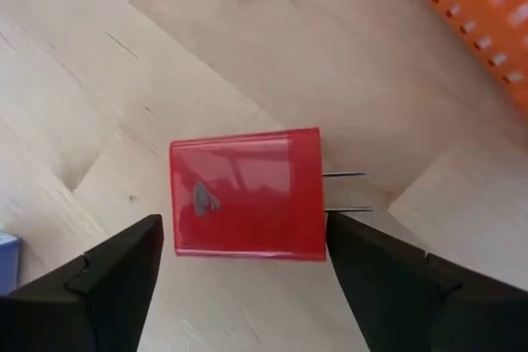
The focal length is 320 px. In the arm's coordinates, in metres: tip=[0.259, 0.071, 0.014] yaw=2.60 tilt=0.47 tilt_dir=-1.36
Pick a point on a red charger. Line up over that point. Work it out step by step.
Red charger: at (243, 194)
Spot straight below the gripper: (249, 228)
Offset right in the image ~ -0.001 m
Offset up in the image ~ 0.012 m
Image right, in the arm's axes = (cos(yaw), sin(yaw)) = (cos(2.60), sin(2.60)) = (-0.857, 0.516)
Image up, in the arm's axes = (-sin(yaw), cos(yaw)) = (-0.516, -0.857)
Move = offset right * image right + offset up * image up = -0.001 * (-0.857, 0.516) + 0.012 * (-0.516, -0.857) = (-0.005, -0.011) m
Target = tip + move = (0.259, 0.071) + (-0.005, -0.011) = (0.254, 0.060) m
Length of the move = sqrt((-0.005)**2 + (-0.011)**2) = 0.012 m
Lined up before the move (within 0.02 m)? 0.012 < 0.02, so yes
